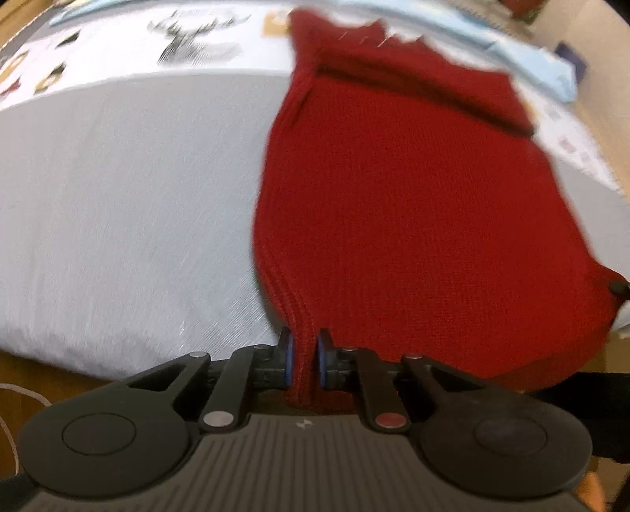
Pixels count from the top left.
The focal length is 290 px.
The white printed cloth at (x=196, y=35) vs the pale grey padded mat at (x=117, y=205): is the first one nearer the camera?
nope
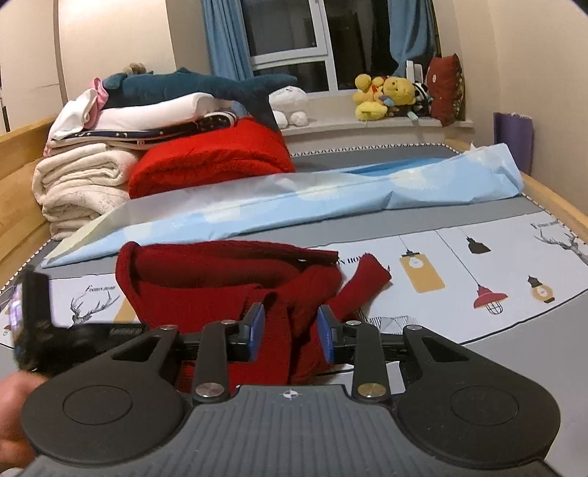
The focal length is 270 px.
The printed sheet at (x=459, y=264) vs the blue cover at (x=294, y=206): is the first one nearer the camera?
yep
